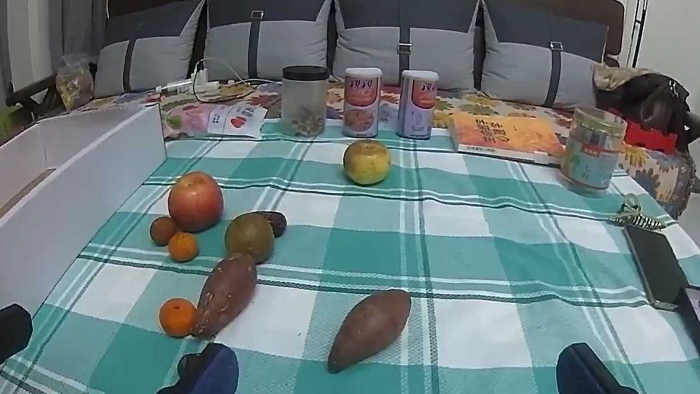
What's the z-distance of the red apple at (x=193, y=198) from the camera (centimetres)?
The range from the camera to the red apple at (x=193, y=198) is 36 centimetres.
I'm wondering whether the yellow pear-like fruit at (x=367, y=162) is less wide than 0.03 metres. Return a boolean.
false
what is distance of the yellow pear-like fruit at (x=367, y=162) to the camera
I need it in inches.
The camera sees the yellow pear-like fruit at (x=367, y=162) at a depth of 19 inches.
